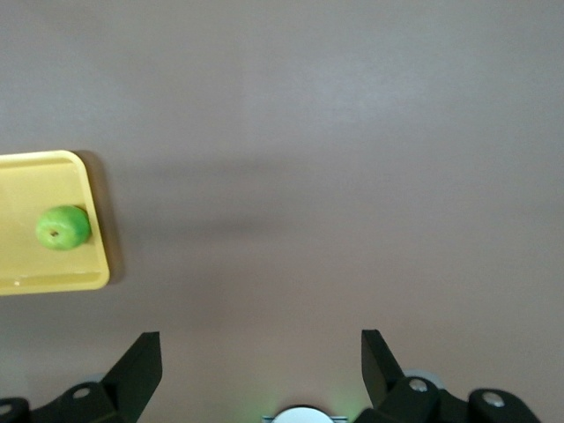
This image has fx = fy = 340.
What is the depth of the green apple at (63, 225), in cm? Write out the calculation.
Real size ≈ 7.8 cm
Edges: (63, 205), (63, 249)
Size in the image = 249 - 205 = 44 px
Distance = focal length * real size / size in the image = 340 * 7.8 / 44 = 60.3 cm
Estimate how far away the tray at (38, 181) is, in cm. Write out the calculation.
Real size ≈ 27.1 cm
Edges: (46, 151), (55, 291)
Size in the image = sqrt((55 - 46)^2 + (291 - 151)^2) = 140 px
Distance = focal length * real size / size in the image = 340 * 27.1 / 140 = 65.8 cm
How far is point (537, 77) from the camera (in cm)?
54.5
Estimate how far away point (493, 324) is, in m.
0.666
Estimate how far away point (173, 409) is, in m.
0.760
